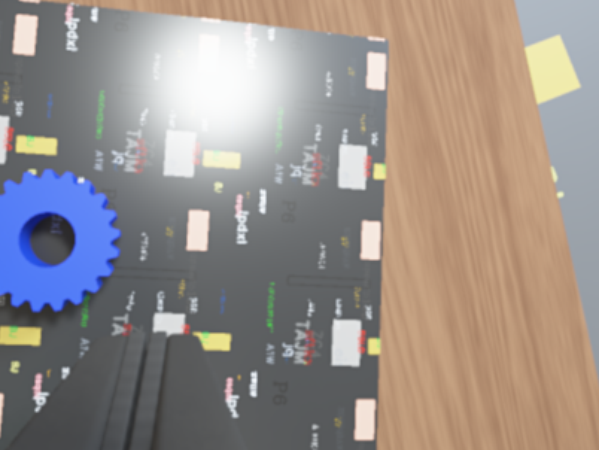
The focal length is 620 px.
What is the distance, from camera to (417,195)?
225mm

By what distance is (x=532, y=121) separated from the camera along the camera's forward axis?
238 mm

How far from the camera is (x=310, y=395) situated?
0.202 m

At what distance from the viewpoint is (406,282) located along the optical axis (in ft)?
0.732

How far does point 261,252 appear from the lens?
19.9 centimetres
